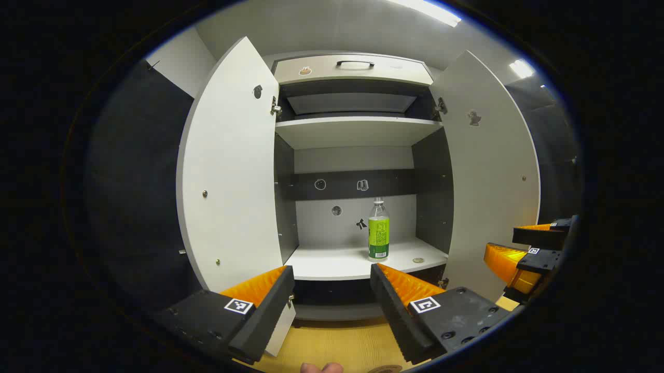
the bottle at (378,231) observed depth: 17.0 inches
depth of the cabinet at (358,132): 19.2 inches
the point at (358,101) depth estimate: 20.7 inches
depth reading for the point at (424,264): 14.0 inches
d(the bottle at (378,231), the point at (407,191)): 11.5 inches
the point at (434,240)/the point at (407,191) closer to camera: the point at (434,240)
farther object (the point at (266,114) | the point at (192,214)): the point at (266,114)
